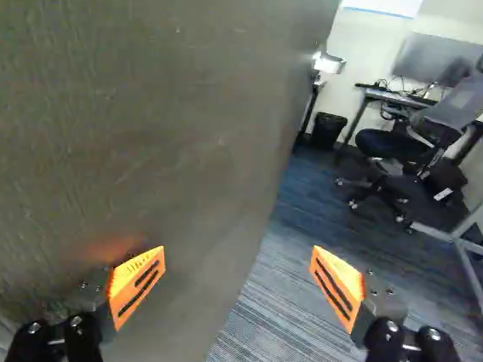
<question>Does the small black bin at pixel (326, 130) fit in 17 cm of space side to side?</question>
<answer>no</answer>
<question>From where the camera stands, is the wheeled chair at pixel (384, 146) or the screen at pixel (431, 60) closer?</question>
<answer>the wheeled chair</answer>
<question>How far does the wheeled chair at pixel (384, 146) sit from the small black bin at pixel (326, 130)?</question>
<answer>113 cm</answer>
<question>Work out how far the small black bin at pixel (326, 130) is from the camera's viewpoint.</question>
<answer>252 cm</answer>
